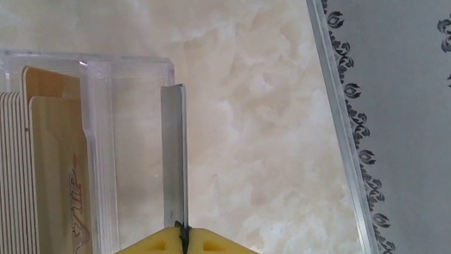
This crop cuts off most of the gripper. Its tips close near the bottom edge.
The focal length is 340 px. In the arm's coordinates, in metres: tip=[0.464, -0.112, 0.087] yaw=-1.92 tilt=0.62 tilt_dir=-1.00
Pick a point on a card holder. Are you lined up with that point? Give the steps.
Card holder: pixel (133, 71)
Where the gripper would land if lowered straight down: (122, 196)
Offset right in the picture ≈ 0.006 m
Offset up in the picture ≈ 0.061 m
Picture right, in the arm's axes = (cos(yaw), sin(yaw)) = (cos(-1.92), sin(-1.92)) = (-0.342, -0.940)
Picture up, in the arm's axes = (-sin(yaw), cos(yaw)) = (0.940, -0.342)
Move = offset right × picture right + offset up × picture up = 0.006 × (-0.342, -0.940) + 0.061 × (0.940, -0.342) = (0.055, -0.027) m
Goal = tip + move = (0.464, -0.112) + (0.055, -0.027) = (0.519, -0.139) m
Distance to move = √(0.055² + (-0.027)²) = 0.061 m
Lined up (within 0.02 m)? 0.061 ≥ 0.02, so no
